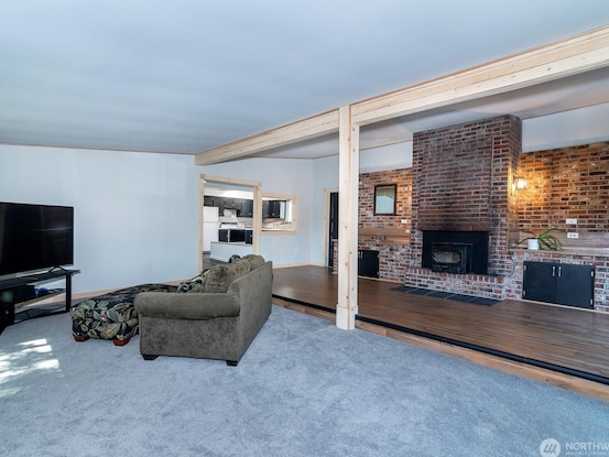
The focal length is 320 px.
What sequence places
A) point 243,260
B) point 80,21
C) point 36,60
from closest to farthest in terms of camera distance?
1. point 80,21
2. point 36,60
3. point 243,260

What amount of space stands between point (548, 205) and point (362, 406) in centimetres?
470

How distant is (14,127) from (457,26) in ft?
15.3

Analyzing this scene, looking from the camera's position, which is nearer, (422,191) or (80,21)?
(80,21)

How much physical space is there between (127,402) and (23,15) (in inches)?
99.2

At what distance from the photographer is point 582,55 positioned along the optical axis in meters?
2.39

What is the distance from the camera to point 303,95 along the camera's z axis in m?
3.30

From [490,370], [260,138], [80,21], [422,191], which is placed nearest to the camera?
[80,21]

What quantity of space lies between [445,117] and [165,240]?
5.29 meters

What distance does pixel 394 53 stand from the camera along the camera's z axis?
251 centimetres

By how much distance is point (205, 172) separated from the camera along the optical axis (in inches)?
258

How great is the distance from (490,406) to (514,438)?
321 mm

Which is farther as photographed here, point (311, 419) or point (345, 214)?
point (345, 214)

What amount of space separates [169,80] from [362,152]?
5.08 meters

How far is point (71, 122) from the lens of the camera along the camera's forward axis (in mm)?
3602

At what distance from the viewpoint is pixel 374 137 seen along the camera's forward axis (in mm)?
5982

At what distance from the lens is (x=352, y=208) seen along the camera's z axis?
12.7ft

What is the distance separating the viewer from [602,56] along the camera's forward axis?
2328 mm

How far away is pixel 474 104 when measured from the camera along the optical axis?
433cm

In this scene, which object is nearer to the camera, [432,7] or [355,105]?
[432,7]

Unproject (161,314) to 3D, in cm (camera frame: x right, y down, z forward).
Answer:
(-131, 78, 282)

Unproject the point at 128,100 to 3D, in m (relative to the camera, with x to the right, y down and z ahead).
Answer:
(-1.77, -1.28, 3.10)

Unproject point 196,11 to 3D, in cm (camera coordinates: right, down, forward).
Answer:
(-64, -128, 185)
